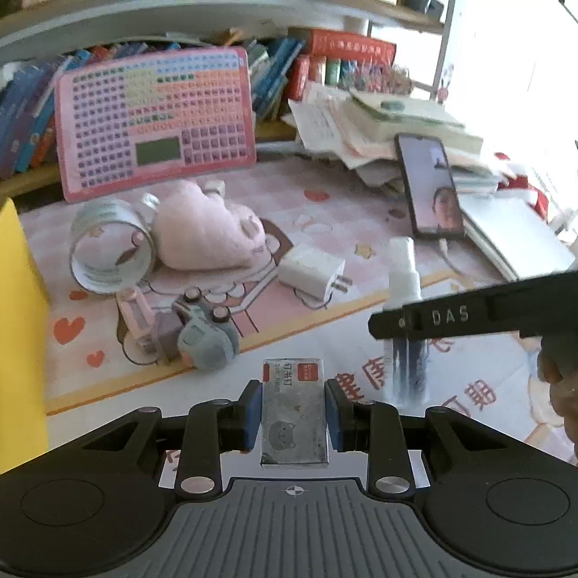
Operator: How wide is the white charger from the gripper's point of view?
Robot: 44 millimetres.
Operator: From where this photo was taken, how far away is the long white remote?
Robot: Not found.
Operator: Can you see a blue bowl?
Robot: No.
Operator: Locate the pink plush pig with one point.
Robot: (201,232)
